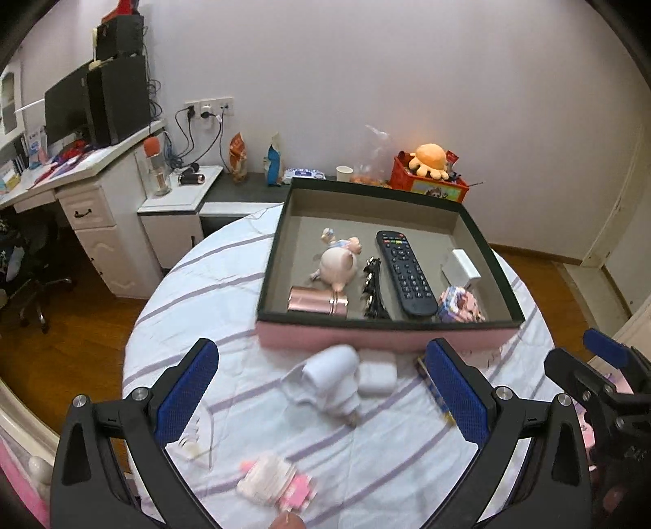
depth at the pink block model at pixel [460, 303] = 0.258m
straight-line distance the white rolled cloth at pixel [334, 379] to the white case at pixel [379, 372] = 0.055m
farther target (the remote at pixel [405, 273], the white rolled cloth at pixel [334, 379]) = the remote
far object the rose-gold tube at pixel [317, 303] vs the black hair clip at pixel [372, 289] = the black hair clip
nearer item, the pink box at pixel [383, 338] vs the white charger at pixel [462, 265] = the pink box
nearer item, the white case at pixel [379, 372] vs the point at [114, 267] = the white case at pixel [379, 372]
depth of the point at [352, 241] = 0.292m
